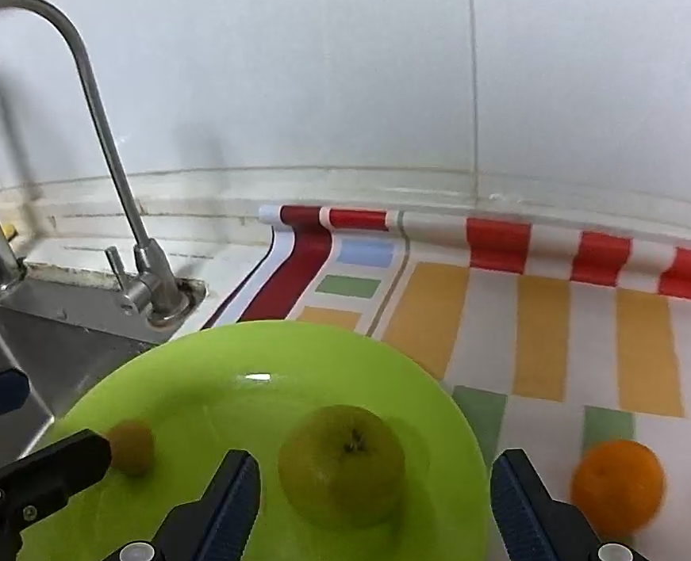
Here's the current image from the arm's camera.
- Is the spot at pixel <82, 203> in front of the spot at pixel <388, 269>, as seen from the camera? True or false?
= false
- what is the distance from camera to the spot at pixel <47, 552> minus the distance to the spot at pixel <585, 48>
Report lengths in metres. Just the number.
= -0.07
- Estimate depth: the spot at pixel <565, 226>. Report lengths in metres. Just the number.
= 0.29
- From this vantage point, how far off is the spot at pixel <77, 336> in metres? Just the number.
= 0.37
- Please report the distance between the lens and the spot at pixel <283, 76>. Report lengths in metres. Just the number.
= 0.32
